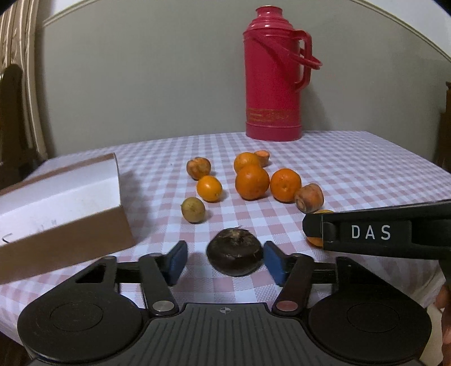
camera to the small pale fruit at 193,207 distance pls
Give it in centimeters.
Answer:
I'd say 20.8 centimeters.
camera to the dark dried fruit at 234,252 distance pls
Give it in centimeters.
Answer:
I'd say 14.7 centimeters.
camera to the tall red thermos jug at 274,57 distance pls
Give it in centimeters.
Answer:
I'd say 39.4 centimeters.
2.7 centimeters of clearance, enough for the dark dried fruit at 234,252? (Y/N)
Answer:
N
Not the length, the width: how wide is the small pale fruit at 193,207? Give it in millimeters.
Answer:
I'd estimate 24 millimeters.
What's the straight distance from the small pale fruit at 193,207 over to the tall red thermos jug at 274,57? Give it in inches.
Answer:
My estimate is 15.7 inches.
